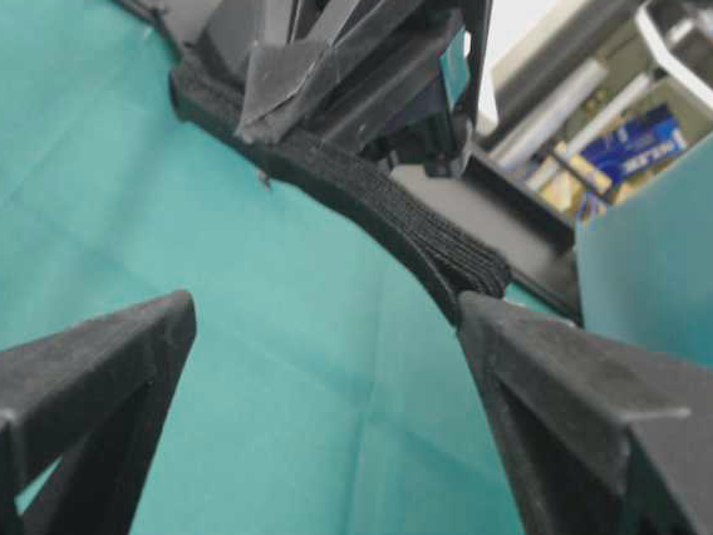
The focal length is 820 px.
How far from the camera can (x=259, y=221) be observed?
589mm

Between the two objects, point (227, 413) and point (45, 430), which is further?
point (227, 413)

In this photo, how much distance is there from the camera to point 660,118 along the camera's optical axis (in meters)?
2.529

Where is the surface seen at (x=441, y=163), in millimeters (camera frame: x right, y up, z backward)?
(35, 42, -335)

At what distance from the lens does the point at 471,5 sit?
31.4cm

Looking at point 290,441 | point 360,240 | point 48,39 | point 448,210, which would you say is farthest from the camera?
point 448,210

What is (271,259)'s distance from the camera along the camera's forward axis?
56.8cm

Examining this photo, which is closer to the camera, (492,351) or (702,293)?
(492,351)

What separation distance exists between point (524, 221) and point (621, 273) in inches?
5.23

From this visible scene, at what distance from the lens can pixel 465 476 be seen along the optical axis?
0.544m

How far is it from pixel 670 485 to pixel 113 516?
0.077 m

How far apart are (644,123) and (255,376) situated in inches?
92.17

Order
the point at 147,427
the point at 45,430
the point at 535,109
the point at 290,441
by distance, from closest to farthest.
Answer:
the point at 45,430, the point at 147,427, the point at 290,441, the point at 535,109

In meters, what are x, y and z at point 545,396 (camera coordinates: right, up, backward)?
(0.026, -0.018, -0.115)

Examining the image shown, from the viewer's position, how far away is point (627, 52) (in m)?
2.656

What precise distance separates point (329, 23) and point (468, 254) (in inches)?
3.47

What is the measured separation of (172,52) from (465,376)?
13.80 inches

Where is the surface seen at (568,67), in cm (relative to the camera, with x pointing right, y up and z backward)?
(67.5, 64.0, -263.8)

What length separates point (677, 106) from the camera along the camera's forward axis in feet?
8.248

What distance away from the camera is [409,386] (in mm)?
571

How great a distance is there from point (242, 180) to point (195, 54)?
12.8 cm

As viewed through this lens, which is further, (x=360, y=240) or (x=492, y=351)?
(x=360, y=240)

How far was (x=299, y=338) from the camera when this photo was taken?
20.93 inches
